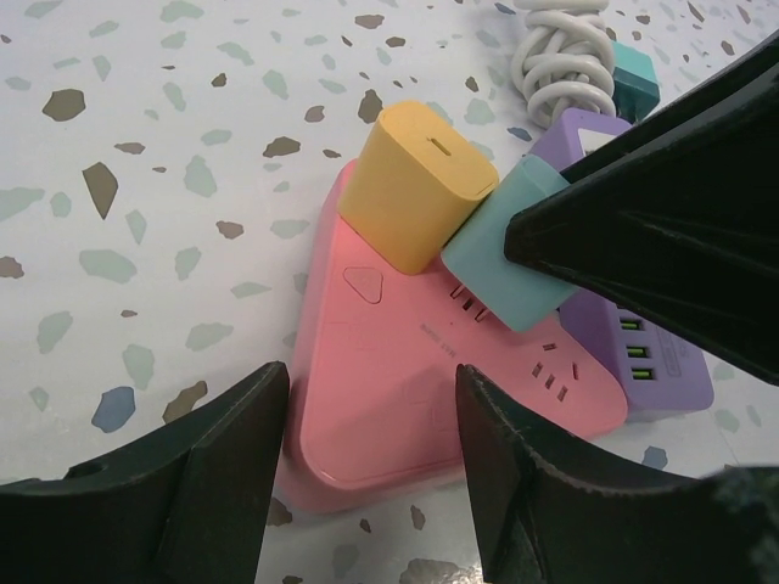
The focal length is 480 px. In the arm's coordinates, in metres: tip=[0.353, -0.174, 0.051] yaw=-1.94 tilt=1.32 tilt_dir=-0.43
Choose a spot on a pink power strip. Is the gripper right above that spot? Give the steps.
Pink power strip: pixel (385, 335)
Spot straight below the gripper: (371, 374)
Gap right in the picture ≈ 0.004 m
Gap up in the picture ≈ 0.014 m
Picture right, in the arm's axes = (cos(yaw), sin(yaw)) = (cos(-1.94), sin(-1.94)) = (-0.361, -0.933)
Picture up, in the arm's axes = (-sin(yaw), cos(yaw)) = (0.933, -0.361)
Move = gap right × picture right + gap up × picture up = 0.004 × (-0.361, -0.933) + 0.014 × (0.933, -0.361) = (0.012, -0.009) m
New position = tip + move = (0.353, -0.174) + (0.012, -0.009) = (0.365, -0.183) m
Length of the move = √(0.012² + (-0.009)²) = 0.015 m
Lined up (within 0.02 m)? 0.015 < 0.02, so yes
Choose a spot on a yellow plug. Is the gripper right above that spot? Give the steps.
Yellow plug: pixel (420, 179)
Spot straight below the gripper: (371, 374)
Gap right in the picture ≈ 0.007 m
Gap up in the picture ≈ 0.054 m
Picture right, in the arm's axes = (cos(yaw), sin(yaw)) = (cos(-1.94), sin(-1.94)) = (-0.361, -0.933)
Picture up, in the arm's axes = (-sin(yaw), cos(yaw)) = (0.933, -0.361)
Move = gap right × picture right + gap up × picture up = 0.007 × (-0.361, -0.933) + 0.054 × (0.933, -0.361) = (0.048, -0.026) m
New position = tip + move = (0.353, -0.174) + (0.048, -0.026) = (0.401, -0.200) m
Length of the move = √(0.048² + (-0.026)²) = 0.055 m
Lined up (within 0.02 m)? 0.055 ≥ 0.02, so no
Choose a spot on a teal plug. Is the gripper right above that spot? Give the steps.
Teal plug: pixel (637, 90)
Spot straight below the gripper: (371, 374)
Gap right in the picture ≈ 0.168 m
Gap up in the picture ≈ 0.202 m
Picture right, in the arm's axes = (cos(yaw), sin(yaw)) = (cos(-1.94), sin(-1.94)) = (-0.361, -0.933)
Picture up, in the arm's axes = (-sin(yaw), cos(yaw)) = (0.933, -0.361)
Move = gap right × picture right + gap up × picture up = 0.168 × (-0.361, -0.933) + 0.202 × (0.933, -0.361) = (0.128, -0.230) m
New position = tip + move = (0.353, -0.174) + (0.128, -0.230) = (0.481, -0.404) m
Length of the move = √(0.128² + (-0.230)²) = 0.263 m
Lined up (within 0.02 m)? 0.263 ≥ 0.02, so no
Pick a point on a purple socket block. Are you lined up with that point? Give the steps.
Purple socket block: pixel (679, 388)
Spot straight below the gripper: (371, 374)
Gap right in the picture ≈ 0.136 m
Gap up in the picture ≈ 0.010 m, after correcting for the viewing angle (in raw pixels, the point is below the landing spot)
Picture right, in the arm's axes = (cos(yaw), sin(yaw)) = (cos(-1.94), sin(-1.94)) = (-0.361, -0.933)
Picture up, in the arm's axes = (-sin(yaw), cos(yaw)) = (0.933, -0.361)
Move = gap right × picture right + gap up × picture up = 0.136 × (-0.361, -0.933) + 0.010 × (0.933, -0.361) = (-0.040, -0.130) m
New position = tip + move = (0.353, -0.174) + (-0.040, -0.130) = (0.313, -0.304) m
Length of the move = √((-0.040)² + (-0.130)²) = 0.136 m
Lined up (within 0.02 m)? 0.136 ≥ 0.02, so no
